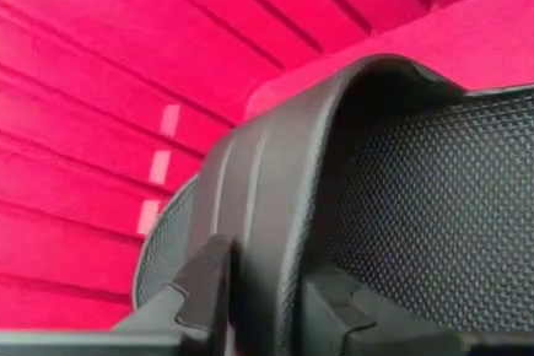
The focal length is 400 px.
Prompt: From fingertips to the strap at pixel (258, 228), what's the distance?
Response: 0.7 in

